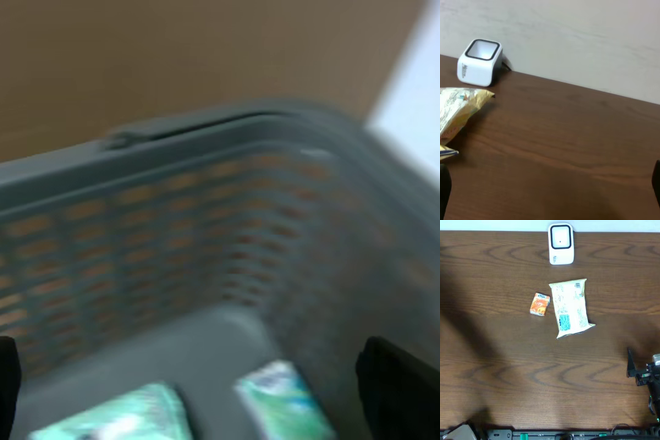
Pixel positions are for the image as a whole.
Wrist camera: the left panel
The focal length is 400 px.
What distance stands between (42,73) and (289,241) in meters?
0.242

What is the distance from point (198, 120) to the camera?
25.7 cm

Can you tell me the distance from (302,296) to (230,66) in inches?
8.84

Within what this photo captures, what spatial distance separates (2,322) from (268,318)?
257 millimetres

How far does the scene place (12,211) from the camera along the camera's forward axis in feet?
0.734

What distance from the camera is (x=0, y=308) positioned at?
0.279 metres

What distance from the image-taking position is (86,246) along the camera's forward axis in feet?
0.917

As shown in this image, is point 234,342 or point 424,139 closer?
point 234,342

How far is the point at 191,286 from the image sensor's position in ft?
1.293

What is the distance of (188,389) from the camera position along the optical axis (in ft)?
1.276

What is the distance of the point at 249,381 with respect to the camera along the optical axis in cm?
37.8

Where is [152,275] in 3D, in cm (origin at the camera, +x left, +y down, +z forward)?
(6.1, 4.9, 34.7)

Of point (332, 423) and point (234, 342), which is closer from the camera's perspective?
point (332, 423)

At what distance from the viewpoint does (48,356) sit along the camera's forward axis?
35.3 cm

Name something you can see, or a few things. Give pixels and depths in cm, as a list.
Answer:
- grey basket (158,244): 32.2 cm

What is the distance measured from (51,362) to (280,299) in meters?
0.228

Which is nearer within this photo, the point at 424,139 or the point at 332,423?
the point at 332,423

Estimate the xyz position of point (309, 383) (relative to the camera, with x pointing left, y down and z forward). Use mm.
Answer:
(-85, 157, 389)
